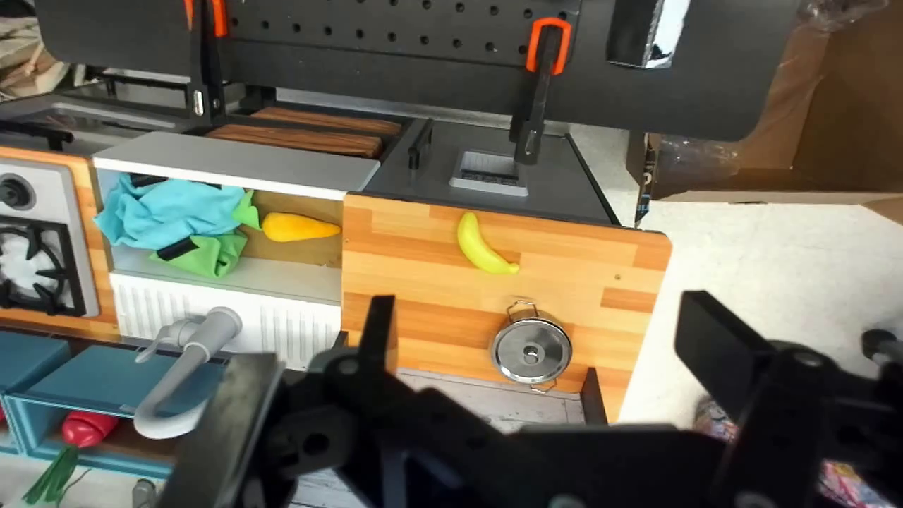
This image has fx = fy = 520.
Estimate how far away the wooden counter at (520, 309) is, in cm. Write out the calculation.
Actual size ≈ 39.5 cm
Endpoints: (341, 282), (646, 329)
Size in pixels = √((646 − 341)² + (329 − 282)²) = 309 px
Distance = focal length × actual size ÷ size in pixels = 520 × 39.5 ÷ 309 = 66.5 cm
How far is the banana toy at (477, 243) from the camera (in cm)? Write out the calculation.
Actual size ≈ 8.3 cm
Endpoints: (458, 221), (504, 274)
Size in pixels = √((504 − 458)² + (274 − 221)²) = 70 px
Distance = focal length × actual size ÷ size in pixels = 520 × 8.3 ÷ 70 = 61.7 cm
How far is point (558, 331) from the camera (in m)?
0.630
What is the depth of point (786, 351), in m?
0.122
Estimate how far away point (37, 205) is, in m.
0.691
